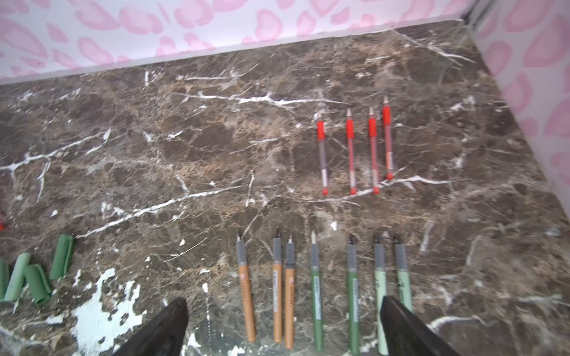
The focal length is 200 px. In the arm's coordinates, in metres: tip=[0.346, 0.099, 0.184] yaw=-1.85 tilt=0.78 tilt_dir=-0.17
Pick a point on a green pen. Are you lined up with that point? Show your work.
Green pen: pixel (315, 271)
Spot straight below the gripper: (296, 262)
Error right in the image ≈ 0.025 m
Error up in the image ≈ -0.010 m
Image right, in the arm's axes = (cos(yaw), sin(yaw)) = (cos(-1.85), sin(-1.85)) = (-0.276, -0.961)
Image up, in the arm's axes = (-sin(yaw), cos(yaw)) = (0.961, -0.276)
Move = error right × image right + error up × image up = 0.025 × (-0.276, -0.961) + (-0.010) × (0.961, -0.276) = (-0.017, -0.021) m
New position = tip + move = (0.346, 0.099) + (-0.017, -0.021) = (0.329, 0.078) m
Length of the move = √((-0.017)² + (-0.021)²) = 0.027 m
Lined up (within 0.02 m)? 0.027 ≥ 0.02, so no
